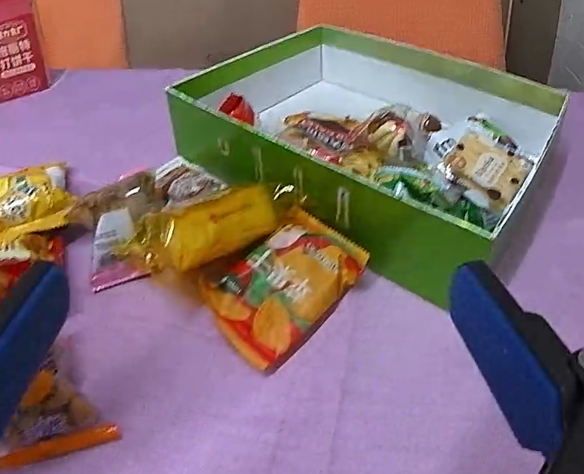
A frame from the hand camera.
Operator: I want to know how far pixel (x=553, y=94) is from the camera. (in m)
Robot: Roughly 0.327 meters.
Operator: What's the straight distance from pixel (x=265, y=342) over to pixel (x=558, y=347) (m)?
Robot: Roughly 0.183 meters.
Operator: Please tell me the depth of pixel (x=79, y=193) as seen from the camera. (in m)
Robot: Roughly 0.356 meters.
